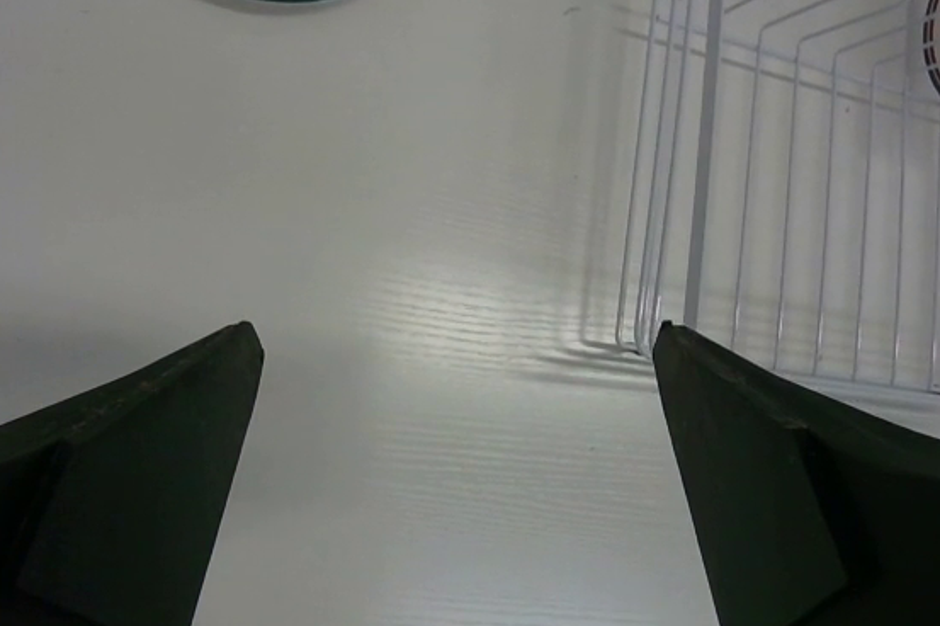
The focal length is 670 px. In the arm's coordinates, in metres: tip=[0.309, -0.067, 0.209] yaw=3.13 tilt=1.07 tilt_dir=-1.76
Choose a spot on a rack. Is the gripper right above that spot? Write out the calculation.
Rack: at (811, 199)
Where the gripper would land: (348, 357)
Error right in the image ≈ 0.300 m
Error up in the image ≈ 0.100 m
Image right, in the arm's axes = (cos(yaw), sin(yaw)) = (cos(3.13), sin(3.13)) = (-1.000, 0.012)
Image up, in the arm's axes = (-sin(yaw), cos(yaw)) = (-0.012, -1.000)
Move = error right × image right + error up × image up = 0.300 × (-1.000, 0.012) + 0.100 × (-0.012, -1.000) = (-0.301, -0.096) m
New position = tip + move = (0.309, -0.067) + (-0.301, -0.096) = (0.008, -0.163) m
Distance to move = √((-0.301)² + (-0.096)²) = 0.316 m
Lined up (within 0.02 m)? 0.316 ≥ 0.02, so no
